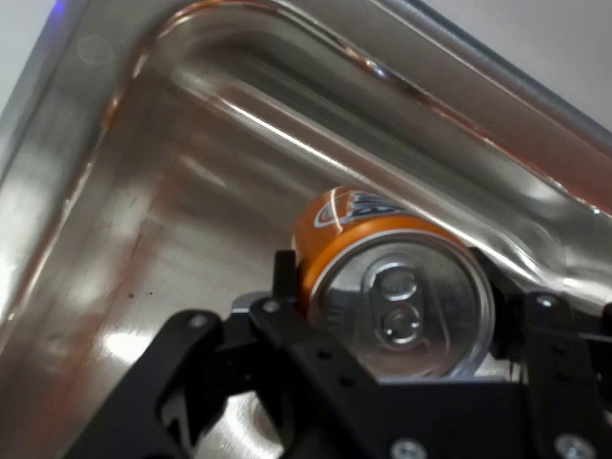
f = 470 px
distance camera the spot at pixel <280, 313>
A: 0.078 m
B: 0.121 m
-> B
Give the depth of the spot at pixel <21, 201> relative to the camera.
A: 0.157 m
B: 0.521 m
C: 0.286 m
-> A
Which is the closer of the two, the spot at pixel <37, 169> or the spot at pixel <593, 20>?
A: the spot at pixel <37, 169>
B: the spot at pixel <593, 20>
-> A
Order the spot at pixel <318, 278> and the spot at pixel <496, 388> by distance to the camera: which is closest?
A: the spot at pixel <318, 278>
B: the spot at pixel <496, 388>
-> B
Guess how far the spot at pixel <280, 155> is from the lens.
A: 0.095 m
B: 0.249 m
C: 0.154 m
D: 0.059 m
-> B
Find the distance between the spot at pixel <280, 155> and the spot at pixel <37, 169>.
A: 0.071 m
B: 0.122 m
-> B
